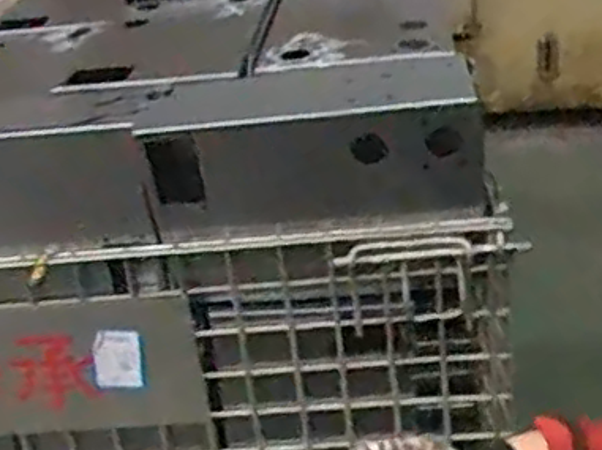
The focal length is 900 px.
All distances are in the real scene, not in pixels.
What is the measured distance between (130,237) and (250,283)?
0.122 metres

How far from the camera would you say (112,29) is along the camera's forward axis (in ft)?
3.638

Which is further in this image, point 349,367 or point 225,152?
point 349,367

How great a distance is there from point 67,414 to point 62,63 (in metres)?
0.463

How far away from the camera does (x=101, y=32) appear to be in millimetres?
1115

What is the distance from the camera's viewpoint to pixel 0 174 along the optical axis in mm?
804

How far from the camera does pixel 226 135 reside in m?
0.784

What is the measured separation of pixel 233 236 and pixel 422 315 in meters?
0.198

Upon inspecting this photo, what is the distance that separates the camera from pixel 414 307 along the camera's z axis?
0.868 meters

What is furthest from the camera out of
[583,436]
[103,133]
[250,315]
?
[250,315]

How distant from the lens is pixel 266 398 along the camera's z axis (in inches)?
36.23

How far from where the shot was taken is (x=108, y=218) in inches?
32.71

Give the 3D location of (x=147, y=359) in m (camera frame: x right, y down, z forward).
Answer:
(-0.153, 0.134, 0.902)

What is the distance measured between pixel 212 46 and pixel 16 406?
497mm

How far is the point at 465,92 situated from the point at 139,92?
1.009 ft

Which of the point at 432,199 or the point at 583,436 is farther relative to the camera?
the point at 432,199

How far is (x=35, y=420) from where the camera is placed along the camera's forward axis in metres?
0.938

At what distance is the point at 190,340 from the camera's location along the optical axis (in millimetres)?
895

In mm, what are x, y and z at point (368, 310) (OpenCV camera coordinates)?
(66, 83, 875)

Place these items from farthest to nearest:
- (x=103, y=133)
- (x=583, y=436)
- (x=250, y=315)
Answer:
(x=250, y=315)
(x=103, y=133)
(x=583, y=436)

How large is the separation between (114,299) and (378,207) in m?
0.271

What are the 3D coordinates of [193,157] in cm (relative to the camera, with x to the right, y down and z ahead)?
(-9.5, -6.0, 79.2)

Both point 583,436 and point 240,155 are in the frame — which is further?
point 240,155
